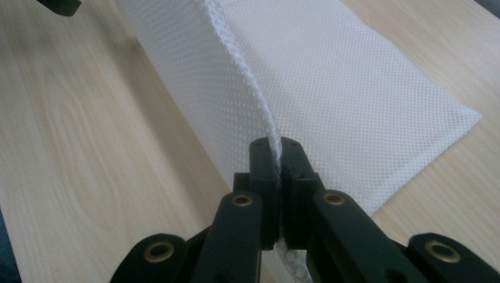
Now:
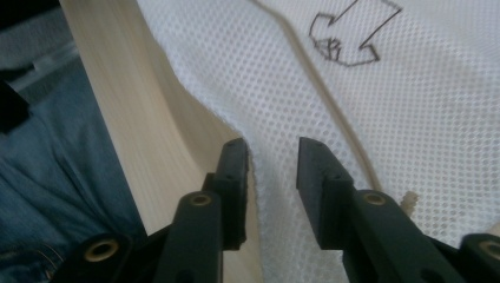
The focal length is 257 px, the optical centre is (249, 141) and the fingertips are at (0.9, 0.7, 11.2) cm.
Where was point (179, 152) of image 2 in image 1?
[71, 204]
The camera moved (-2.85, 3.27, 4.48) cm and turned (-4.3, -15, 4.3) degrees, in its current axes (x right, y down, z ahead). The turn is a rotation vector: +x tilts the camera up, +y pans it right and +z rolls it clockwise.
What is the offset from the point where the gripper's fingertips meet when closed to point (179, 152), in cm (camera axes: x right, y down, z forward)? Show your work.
Match in image 1: (71, 204)
Lens distortion: small
With the camera's turn undone = (71, 204) rotated by (4.3, 15, -4.3) degrees = (162, 186)
Shift in y = 186 - 152 = 34 px
Pixels from centre = 186 - 141 = 45 px
Depth = (focal length × move down - pixels from centre × move ahead) / shift = (257 × 3.27 - 45 × 4.48) / 34 = (840.39 - 201.6) / 34 = 638.79 / 34 = 18.8 cm
Right of the camera = (x - centre x) × depth / focal length = (179 - 249) × 18.8 / 257 = -5.1 cm
Down from the camera = (y - centre y) × depth / focal length = (152 - 141) × 18.8 / 257 = 0.8 cm
Offset = (right, down, depth) - fingertips = (-5.1, 0.8, 18.8) - (0.9, 0.7, 11.2) = (-6.0, 0.1, 7.6) cm
Would closing now pinch that exact spot? no
